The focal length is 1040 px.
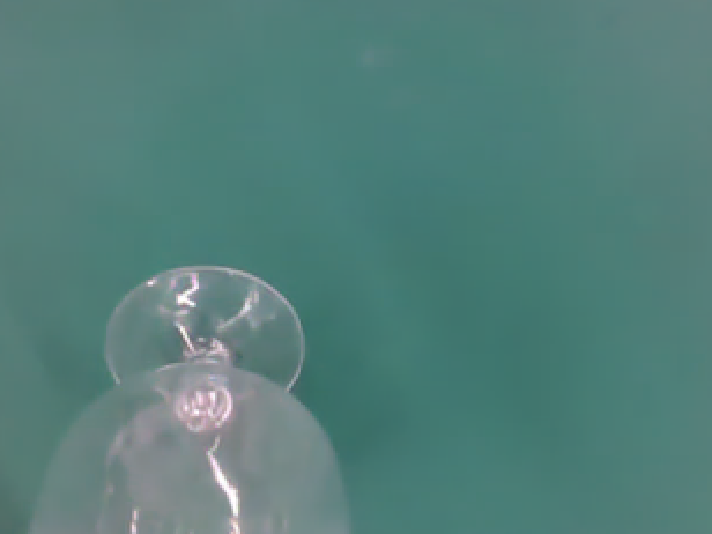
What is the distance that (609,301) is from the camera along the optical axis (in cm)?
40.5

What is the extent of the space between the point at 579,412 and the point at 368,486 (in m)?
0.086

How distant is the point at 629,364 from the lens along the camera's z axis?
0.403 metres

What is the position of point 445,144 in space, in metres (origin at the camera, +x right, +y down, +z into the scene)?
(0.034, -0.047, 0.404)

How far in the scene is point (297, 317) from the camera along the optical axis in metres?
0.385

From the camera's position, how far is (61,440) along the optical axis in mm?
372

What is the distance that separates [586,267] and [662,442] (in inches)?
2.92

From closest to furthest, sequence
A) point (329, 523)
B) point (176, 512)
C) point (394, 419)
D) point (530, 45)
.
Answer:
point (176, 512) → point (329, 523) → point (394, 419) → point (530, 45)

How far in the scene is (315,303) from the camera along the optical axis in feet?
1.279

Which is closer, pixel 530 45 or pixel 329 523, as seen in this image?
pixel 329 523

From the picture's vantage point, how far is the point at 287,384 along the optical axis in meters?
0.378

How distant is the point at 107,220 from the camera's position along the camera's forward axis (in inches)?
15.08

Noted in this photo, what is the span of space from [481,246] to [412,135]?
0.050m

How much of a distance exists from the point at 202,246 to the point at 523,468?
0.482 feet

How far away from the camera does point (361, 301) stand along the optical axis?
392 millimetres

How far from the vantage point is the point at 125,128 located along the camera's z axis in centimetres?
38.8

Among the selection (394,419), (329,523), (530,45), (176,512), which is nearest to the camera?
(176,512)

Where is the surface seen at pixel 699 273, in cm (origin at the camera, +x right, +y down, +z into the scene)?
(13.6, 0.3, 41.2)

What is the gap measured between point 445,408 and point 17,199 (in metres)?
0.174

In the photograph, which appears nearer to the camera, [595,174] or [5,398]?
[5,398]

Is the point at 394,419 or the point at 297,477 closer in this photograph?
the point at 297,477

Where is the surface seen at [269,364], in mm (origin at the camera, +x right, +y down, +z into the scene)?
(-32, 36, 383)

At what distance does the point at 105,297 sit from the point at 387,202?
0.110m
